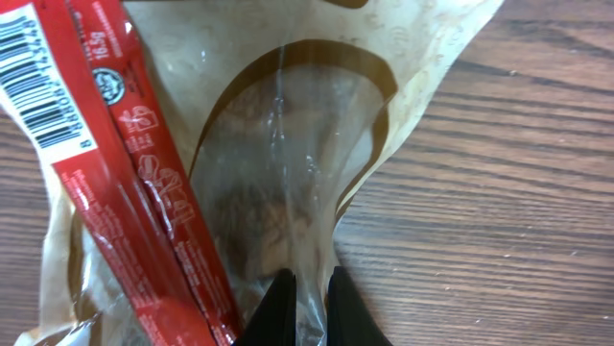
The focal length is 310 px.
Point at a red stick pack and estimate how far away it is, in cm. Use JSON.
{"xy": [113, 51], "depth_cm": 8.6}
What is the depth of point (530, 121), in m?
0.110
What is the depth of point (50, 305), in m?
0.135
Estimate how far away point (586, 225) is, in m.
0.126
